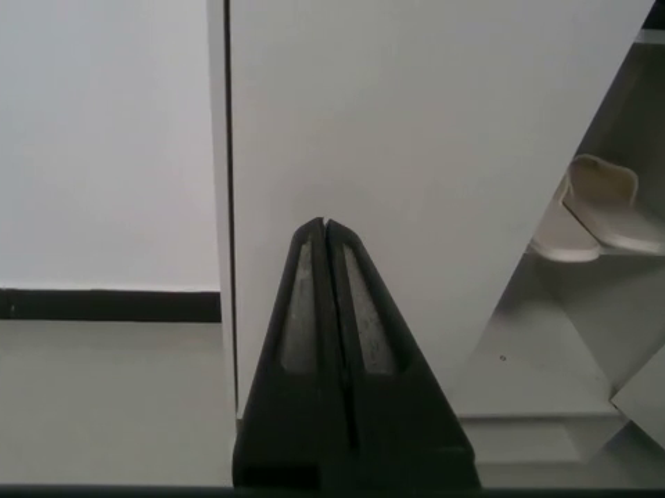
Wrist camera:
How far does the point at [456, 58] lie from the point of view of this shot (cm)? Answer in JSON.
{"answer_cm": 22.6}
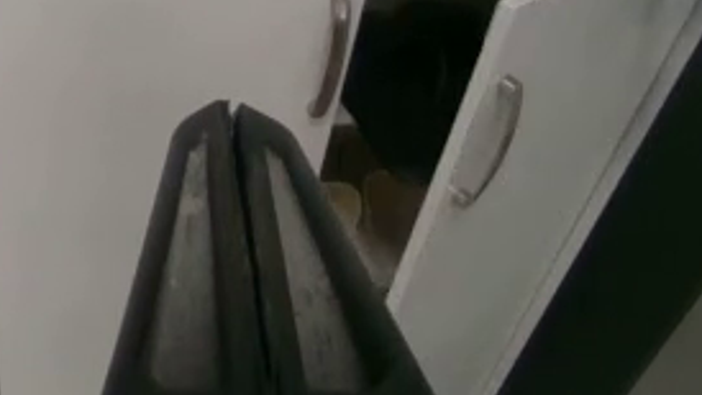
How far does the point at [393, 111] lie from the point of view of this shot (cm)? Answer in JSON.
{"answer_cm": 55.0}
